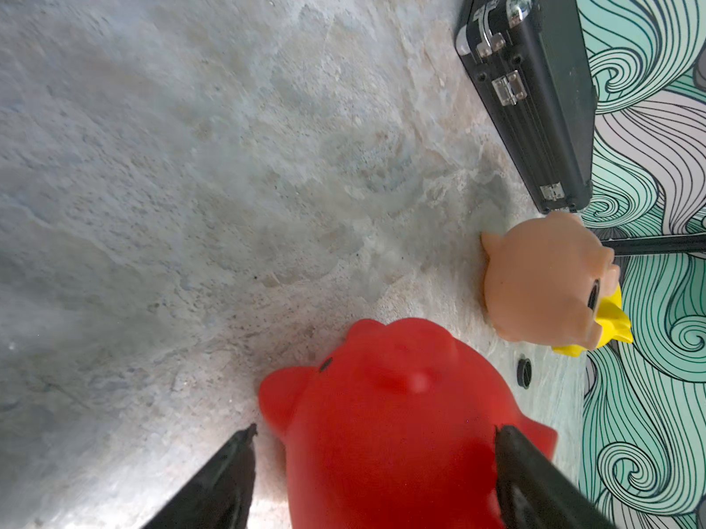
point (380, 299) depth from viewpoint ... 21 centimeters.
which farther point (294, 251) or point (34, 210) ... Point (294, 251).
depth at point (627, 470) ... 60 centimeters.
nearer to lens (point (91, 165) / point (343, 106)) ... Point (91, 165).
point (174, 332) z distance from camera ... 13 centimeters.
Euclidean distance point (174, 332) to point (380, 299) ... 12 centimeters.
